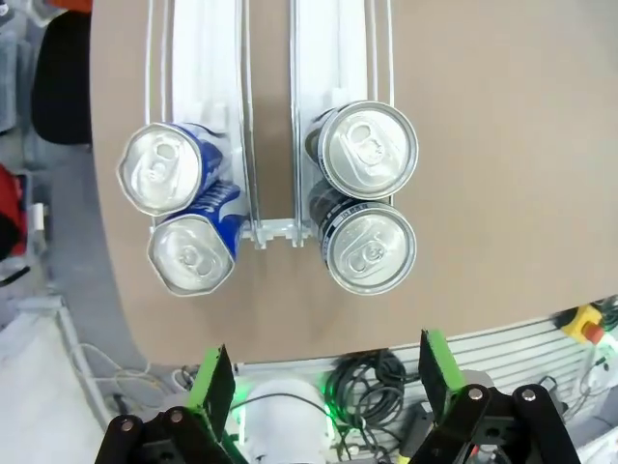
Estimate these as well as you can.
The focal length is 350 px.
Which object has the greater depth, point [28, 124] or point [407, 155]?
Answer: point [28, 124]
depth of point [58, 215]
Report lengths in centimeters.
Answer: 116.4 cm
Next: point [56, 347] or point [503, 194], which is closer to the camera?
Answer: point [503, 194]
How far away does point [335, 157] sit from the point where this was shot? Report lengths in centimeters.
Answer: 18.2 cm
How far does the camera sit from point [463, 332]? Report lengths in centimeters.
Answer: 40.7 cm
